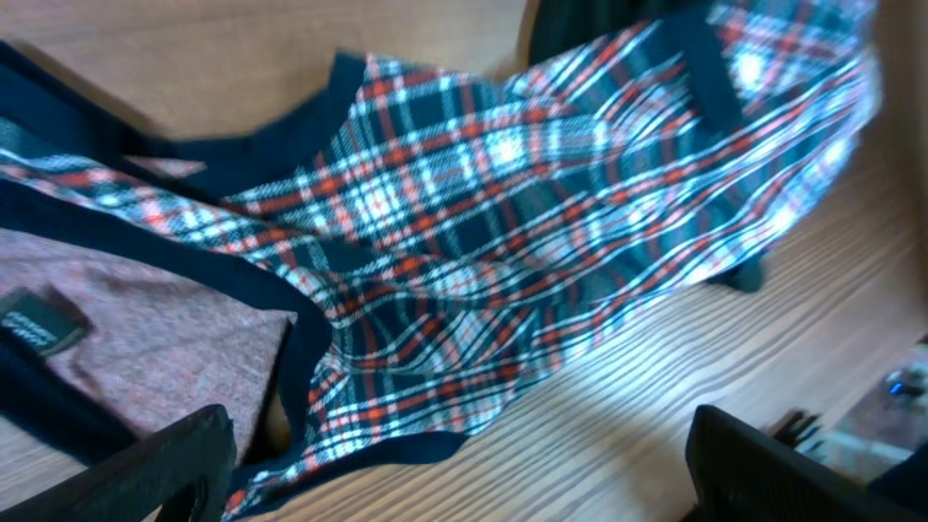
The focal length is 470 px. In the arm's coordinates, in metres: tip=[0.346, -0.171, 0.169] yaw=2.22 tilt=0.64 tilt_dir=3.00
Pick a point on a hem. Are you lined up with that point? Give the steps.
Hem: pixel (429, 447)
Spot straight below the gripper: (311, 320)
Offset right in the picture: about 0.072 m
Offset up in the picture: about -0.084 m
Picture right, in the arm's axes = (cos(yaw), sin(yaw)) = (cos(2.22), sin(2.22)) = (-0.605, 0.797)
Picture up, in the arm's axes = (-sin(yaw), cos(yaw)) = (-0.797, -0.605)
Move = offset right * picture right + offset up * picture up = 0.072 * (-0.605, 0.797) + (-0.084) * (-0.797, -0.605) = (0.023, 0.108) m
New position = tip + move = (0.346, -0.171) + (0.023, 0.108) = (0.369, -0.063) m
Distance to move = sqrt(0.023^2 + 0.108^2) = 0.110 m
Lined up (within 0.02 m)? 0.110 >= 0.02, so no
